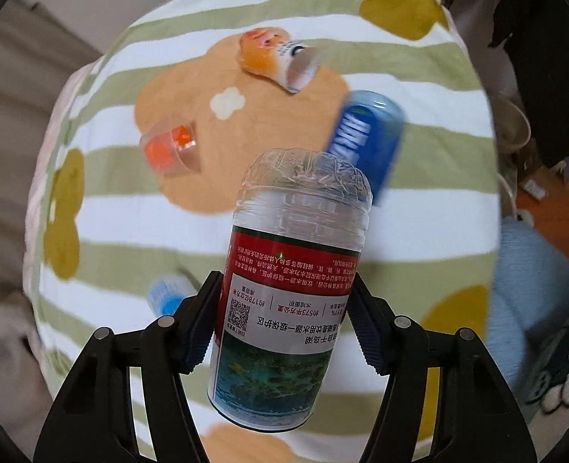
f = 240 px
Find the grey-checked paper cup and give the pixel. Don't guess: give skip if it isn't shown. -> skip
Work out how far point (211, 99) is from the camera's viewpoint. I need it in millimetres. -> 256 mm
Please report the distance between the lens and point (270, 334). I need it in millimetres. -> 73 mm
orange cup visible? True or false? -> true
